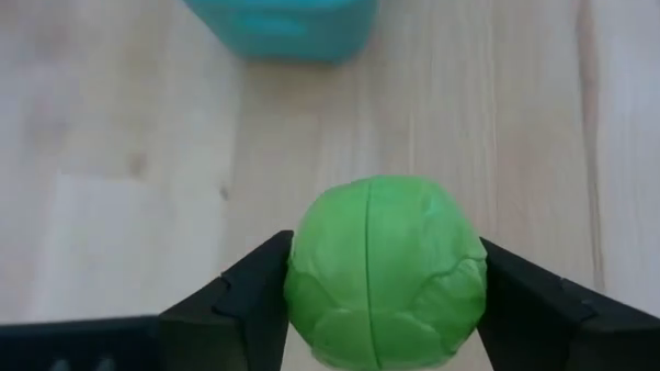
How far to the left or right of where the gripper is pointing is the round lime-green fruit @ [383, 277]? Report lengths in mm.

Left 4mm.

